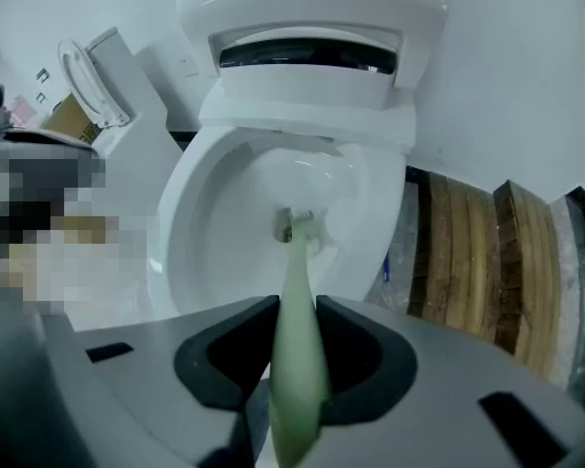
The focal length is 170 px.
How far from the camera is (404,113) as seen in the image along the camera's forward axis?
0.205 m

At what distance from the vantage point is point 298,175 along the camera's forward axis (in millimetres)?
414

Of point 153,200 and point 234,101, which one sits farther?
point 153,200

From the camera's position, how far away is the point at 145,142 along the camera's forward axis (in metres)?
0.528

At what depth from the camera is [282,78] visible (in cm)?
21.0

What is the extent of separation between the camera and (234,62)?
0.207m

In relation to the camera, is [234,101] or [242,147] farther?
[242,147]

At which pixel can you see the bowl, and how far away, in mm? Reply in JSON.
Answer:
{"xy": [213, 213], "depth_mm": 353}

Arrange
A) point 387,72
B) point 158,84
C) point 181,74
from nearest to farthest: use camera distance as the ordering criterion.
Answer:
point 387,72, point 181,74, point 158,84

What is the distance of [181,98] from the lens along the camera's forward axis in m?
0.584

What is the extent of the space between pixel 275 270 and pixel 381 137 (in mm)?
377

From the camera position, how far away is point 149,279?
0.222 metres

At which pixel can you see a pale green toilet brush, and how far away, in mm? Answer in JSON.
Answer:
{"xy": [298, 350], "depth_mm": 82}

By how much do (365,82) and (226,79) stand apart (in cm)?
24.9

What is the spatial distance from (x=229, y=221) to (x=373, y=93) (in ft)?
1.251

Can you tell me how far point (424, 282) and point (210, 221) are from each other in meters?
0.645

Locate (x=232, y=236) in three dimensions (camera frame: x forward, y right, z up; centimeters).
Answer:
(40.0, -14.1, -0.7)

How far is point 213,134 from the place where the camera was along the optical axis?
29.9 centimetres

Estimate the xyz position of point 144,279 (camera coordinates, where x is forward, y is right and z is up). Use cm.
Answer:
(67.7, -70.0, -23.5)
